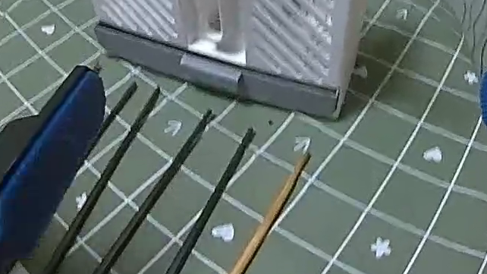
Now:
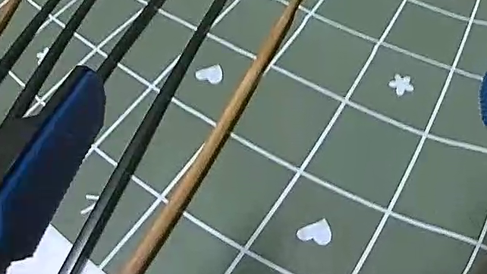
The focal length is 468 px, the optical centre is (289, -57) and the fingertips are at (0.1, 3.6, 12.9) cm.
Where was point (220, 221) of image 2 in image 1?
out of view
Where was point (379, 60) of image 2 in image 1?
[365, 225]
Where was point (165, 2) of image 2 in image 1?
[187, 159]
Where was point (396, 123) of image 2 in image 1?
out of view
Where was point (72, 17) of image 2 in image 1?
[106, 167]
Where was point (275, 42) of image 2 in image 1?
[279, 206]
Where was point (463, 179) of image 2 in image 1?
out of view
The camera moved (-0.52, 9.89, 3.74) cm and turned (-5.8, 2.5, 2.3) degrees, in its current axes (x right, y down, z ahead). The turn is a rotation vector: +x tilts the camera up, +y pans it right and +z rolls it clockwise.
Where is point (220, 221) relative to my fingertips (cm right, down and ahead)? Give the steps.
Match in image 1: out of view, so can't triangulate
Depth ≈ 18.9 cm
Right of the camera ≈ -3.2 cm
Down from the camera ≈ 13.0 cm
From the fingertips = (right, down, depth) - fingertips = (-3.2, 13.0, 18.9) - (0.1, 3.6, 12.9) = (-3.3, 9.4, 6.0) cm
Between the fingers? no
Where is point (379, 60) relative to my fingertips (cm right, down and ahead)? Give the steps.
Match in image 1: (365, 225)
Lens distortion: too large to triangulate
Depth ≈ 27.1 cm
Right of the camera ≈ 5.4 cm
Down from the camera ≈ 7.0 cm
From the fingertips = (right, down, depth) - fingertips = (5.4, 7.0, 27.1) - (0.1, 3.6, 12.9) = (5.3, 3.4, 14.2) cm
Between the fingers? no
